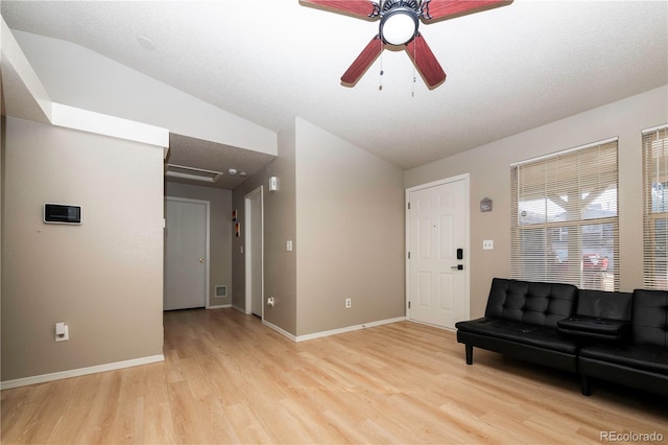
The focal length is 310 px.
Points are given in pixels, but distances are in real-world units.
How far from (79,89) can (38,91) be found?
83 cm

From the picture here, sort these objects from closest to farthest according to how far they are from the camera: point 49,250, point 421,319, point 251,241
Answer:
point 49,250
point 421,319
point 251,241

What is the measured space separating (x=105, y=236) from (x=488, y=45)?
3747 mm

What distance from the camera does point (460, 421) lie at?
2031 millimetres

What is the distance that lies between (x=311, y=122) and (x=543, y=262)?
10.3 feet

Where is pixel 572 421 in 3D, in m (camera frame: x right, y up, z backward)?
(1.54, -1.28, -2.02)

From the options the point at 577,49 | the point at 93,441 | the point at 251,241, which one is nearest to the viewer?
the point at 93,441

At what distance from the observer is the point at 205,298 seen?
6.07 metres

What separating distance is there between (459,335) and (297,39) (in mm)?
3123

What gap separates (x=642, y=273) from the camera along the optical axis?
269 cm

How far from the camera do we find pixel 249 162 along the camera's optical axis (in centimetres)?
465

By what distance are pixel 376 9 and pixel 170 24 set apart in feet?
6.65

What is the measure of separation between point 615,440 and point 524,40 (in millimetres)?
2687

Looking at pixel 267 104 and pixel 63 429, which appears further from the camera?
pixel 267 104

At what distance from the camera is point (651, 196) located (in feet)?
8.78

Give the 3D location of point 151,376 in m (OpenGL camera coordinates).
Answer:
(-1.62, -1.37, -2.78)

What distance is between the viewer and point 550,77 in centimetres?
265

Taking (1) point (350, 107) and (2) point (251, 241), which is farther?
(2) point (251, 241)

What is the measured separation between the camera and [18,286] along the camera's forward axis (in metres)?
2.63

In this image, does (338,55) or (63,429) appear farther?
(338,55)

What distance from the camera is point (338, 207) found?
4.25m

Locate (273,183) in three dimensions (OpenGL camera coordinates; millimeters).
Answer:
(-843, 550, -4387)

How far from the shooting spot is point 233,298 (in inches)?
245
